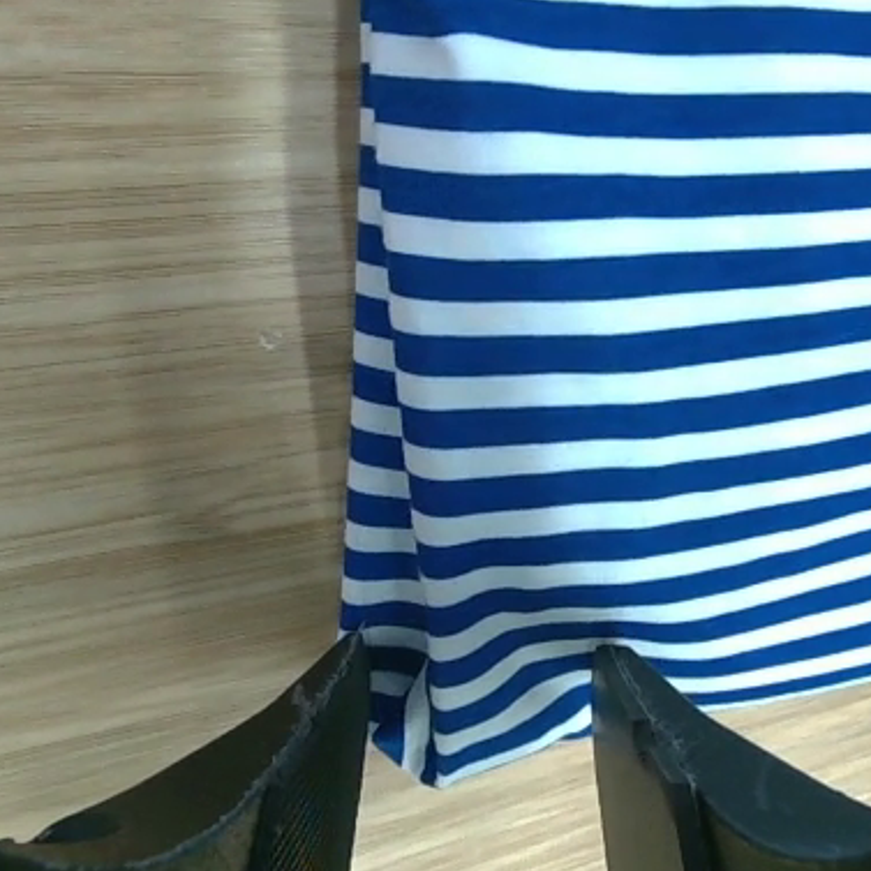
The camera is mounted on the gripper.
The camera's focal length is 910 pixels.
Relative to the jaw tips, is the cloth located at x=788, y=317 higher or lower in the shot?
Higher.
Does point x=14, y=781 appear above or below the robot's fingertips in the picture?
Below.
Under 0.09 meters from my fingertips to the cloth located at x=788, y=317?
Yep.
